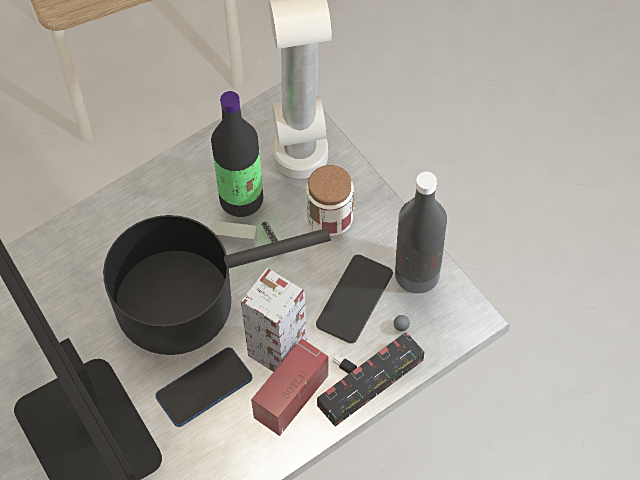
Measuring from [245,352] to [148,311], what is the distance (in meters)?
0.178

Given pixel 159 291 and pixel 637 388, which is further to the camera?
pixel 637 388

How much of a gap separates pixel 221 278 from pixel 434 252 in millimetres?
371

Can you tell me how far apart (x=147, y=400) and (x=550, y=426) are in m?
1.059

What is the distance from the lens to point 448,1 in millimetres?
3611

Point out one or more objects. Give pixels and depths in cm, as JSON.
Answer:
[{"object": "jar", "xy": [330, 200], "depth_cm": 238.2}, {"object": "pot", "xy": [179, 280], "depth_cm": 244.3}]

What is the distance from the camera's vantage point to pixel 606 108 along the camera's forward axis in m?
3.453

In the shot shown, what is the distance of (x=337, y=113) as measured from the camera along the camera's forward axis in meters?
3.456

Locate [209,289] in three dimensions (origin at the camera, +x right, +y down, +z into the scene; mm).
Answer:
(-184, 82, 2434)

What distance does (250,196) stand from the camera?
8.056ft

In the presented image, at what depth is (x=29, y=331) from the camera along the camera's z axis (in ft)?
7.893

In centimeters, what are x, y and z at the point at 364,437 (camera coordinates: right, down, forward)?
(9.3, 41.3, 306.3)

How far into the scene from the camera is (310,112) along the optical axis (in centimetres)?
238.4

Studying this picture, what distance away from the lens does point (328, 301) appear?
2.417m

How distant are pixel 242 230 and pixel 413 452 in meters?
0.808

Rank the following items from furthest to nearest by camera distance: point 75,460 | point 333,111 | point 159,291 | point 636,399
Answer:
point 333,111 > point 636,399 > point 159,291 > point 75,460

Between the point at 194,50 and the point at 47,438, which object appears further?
the point at 194,50

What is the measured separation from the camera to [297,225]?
249.6cm
